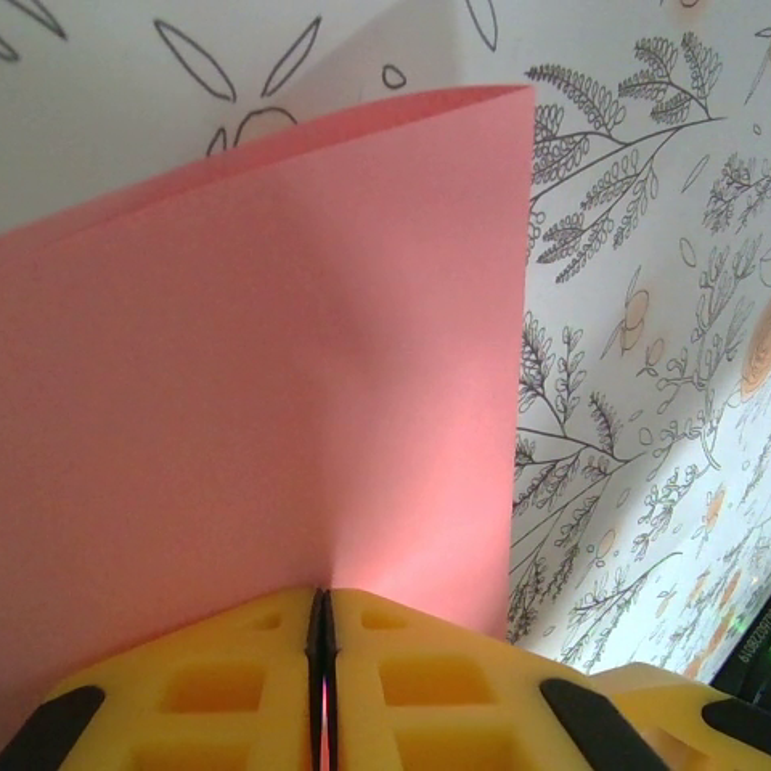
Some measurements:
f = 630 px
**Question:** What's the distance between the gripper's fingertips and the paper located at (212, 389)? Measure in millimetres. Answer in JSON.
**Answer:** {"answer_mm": 46}

